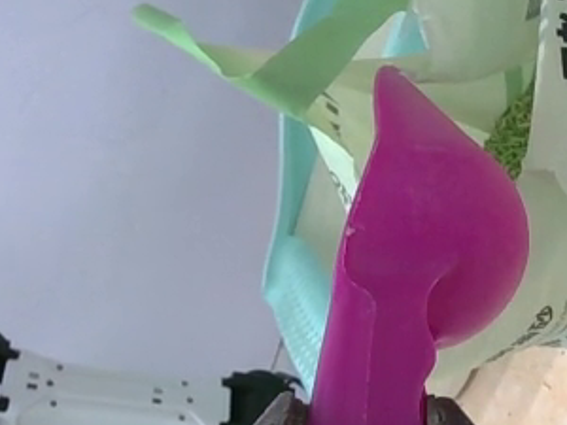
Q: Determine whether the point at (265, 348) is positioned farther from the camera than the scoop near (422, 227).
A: Yes.
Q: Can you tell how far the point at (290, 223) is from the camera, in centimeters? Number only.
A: 79.6
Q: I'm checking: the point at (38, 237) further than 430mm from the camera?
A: Yes.
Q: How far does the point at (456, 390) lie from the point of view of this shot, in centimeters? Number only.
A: 58.6
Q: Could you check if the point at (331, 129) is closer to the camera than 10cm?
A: No.
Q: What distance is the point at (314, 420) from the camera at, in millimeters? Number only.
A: 127
